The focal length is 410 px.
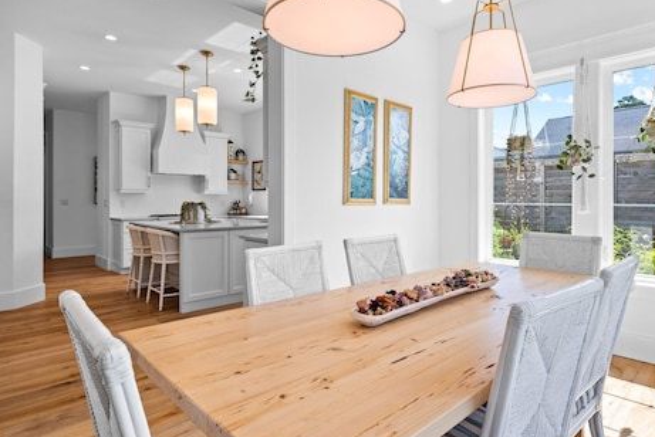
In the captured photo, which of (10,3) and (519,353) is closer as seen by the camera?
(519,353)

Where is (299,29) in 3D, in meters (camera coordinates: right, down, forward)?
(-0.09, -0.64, 1.38)

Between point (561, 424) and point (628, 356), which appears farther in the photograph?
point (628, 356)

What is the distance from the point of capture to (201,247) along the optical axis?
14.3 feet

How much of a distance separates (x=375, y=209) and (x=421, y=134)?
96 centimetres

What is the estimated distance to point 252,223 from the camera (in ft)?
15.9

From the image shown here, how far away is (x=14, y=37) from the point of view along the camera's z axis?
14.2 feet

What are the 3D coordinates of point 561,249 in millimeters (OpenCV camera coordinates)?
(1439, 185, 2453)

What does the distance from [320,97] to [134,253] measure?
10.6 feet

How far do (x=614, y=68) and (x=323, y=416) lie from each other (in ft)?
11.2

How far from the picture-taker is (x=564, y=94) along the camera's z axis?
10.8 ft

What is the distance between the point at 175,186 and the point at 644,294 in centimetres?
663

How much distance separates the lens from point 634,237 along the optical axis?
292 cm

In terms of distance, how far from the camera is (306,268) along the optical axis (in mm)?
2000

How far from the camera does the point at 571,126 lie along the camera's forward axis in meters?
3.20

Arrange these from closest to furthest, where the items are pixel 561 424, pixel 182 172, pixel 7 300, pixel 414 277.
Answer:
pixel 561 424, pixel 414 277, pixel 7 300, pixel 182 172

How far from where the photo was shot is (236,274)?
4.62 metres

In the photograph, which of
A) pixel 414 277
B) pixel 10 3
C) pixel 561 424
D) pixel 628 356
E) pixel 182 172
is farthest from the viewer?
pixel 182 172

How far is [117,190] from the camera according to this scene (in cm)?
658

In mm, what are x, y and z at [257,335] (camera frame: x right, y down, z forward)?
(-210, 359, 1300)

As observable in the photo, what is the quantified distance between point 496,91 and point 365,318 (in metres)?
1.25

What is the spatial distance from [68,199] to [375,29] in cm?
791

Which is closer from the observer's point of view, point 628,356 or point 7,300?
point 628,356
